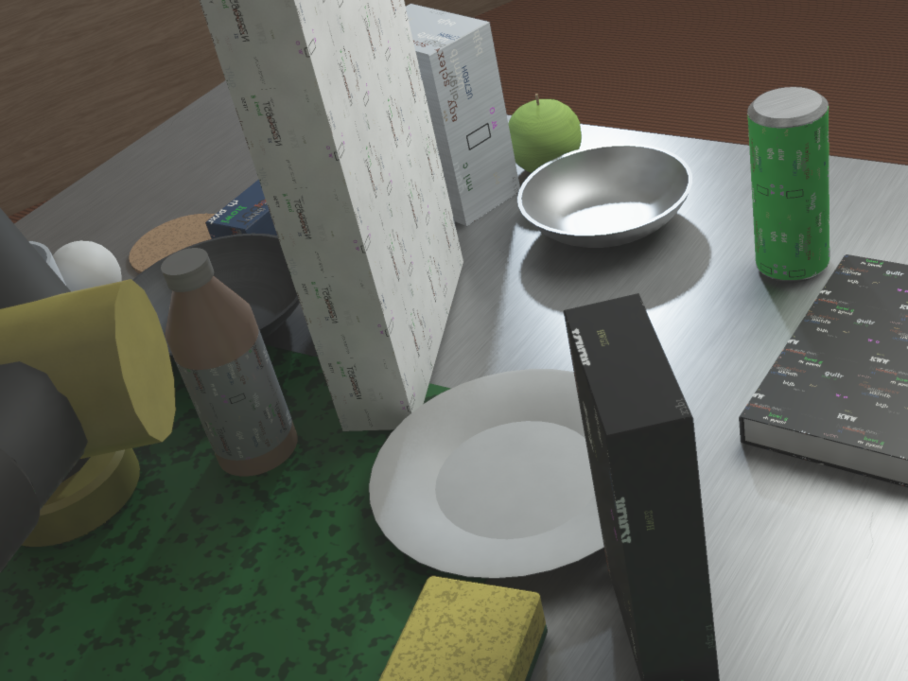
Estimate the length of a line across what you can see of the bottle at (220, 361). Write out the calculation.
True size ≈ 5.6 cm
Edge pixels: (183, 377), (263, 344)
Size in pixels = √((263 − 183)² + (377 − 344)²) = 87 px
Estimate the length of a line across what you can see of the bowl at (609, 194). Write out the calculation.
True size ≈ 13.9 cm
Edge pixels: (520, 210), (692, 181)
Size in pixels = √((692 − 520)² + (210 − 181)²) = 174 px
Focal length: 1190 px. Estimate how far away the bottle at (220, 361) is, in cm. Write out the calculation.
Distance = focal length × true size / size in pixels = 1190 × 5.6 / 87 = 76.6 cm
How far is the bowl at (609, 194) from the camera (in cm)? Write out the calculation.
Distance = focal length × true size / size in pixels = 1190 × 13.9 / 174 = 95.1 cm
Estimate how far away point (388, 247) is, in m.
0.78
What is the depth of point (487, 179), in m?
1.02
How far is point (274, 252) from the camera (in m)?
1.00
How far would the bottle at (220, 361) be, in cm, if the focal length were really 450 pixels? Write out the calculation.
Distance = focal length × true size / size in pixels = 450 × 5.6 / 87 = 29.0 cm
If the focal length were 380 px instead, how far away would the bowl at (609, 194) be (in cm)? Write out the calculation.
Distance = focal length × true size / size in pixels = 380 × 13.9 / 174 = 30.4 cm
